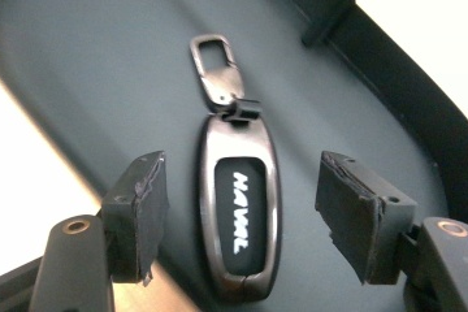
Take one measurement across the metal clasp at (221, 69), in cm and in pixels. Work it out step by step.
Physical size ≈ 2.1 cm
Endpoints: (201, 77), (235, 64)
Size in pixels = √((235 − 201)² + (77 − 64)²) = 36 px
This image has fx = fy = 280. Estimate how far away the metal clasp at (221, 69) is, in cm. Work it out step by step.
Depth = focal length × physical size / size in pixels = 280 × 2.1 / 36 = 16.3 cm
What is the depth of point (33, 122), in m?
0.142
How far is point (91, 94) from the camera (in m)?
0.148
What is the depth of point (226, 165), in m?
0.127
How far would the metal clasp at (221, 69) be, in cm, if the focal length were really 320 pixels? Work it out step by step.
Depth = focal length × physical size / size in pixels = 320 × 2.1 / 36 = 18.7 cm
